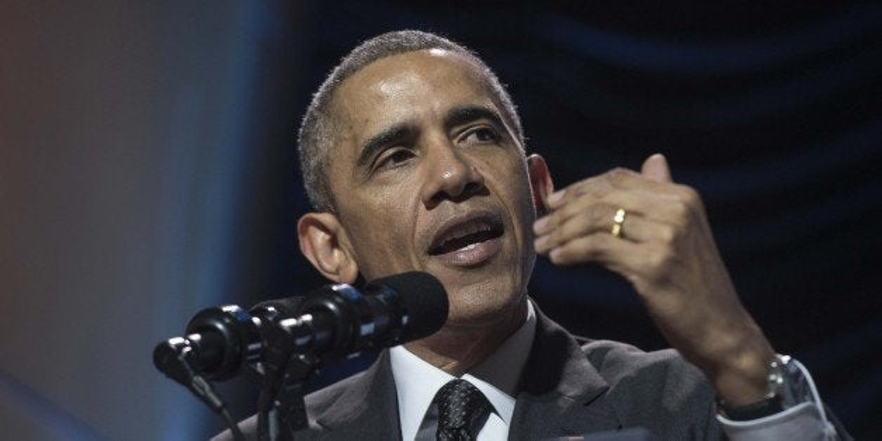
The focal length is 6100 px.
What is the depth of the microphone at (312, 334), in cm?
392.6
